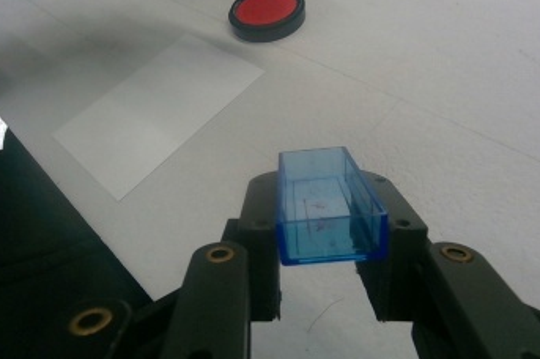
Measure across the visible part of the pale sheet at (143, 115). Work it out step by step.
Actual size ≈ 14.4 cm
Opposite edges: (85, 168), (217, 50)
Apparent size = √((217 − 85)² + (168 − 50)²) = 177 px
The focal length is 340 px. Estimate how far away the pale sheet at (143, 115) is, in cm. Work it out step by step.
Depth = focal length × actual size / apparent size = 340 × 14.4 / 177 = 27.7 cm
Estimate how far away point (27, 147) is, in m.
0.271
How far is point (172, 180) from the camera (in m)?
0.231
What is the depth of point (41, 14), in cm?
38.6
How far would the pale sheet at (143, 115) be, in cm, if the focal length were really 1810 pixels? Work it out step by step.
Depth = focal length × actual size / apparent size = 1810 × 14.4 / 177 = 147.3 cm
